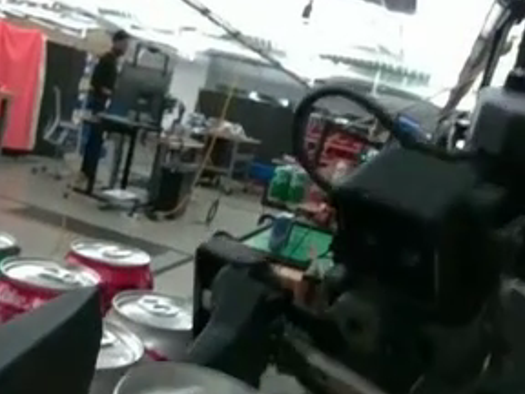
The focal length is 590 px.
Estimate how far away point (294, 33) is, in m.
5.25
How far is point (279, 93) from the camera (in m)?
5.63
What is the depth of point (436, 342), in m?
0.21
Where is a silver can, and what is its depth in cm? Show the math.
Location: (155, 314)
Opposite edges: (126, 325), (192, 325)
Size in the image = 192 - 126 = 66 px
Physical size: about 3.3 cm
Distance = focal length * physical size / size in the image = 590 * 3.3 / 66 = 29.5 cm
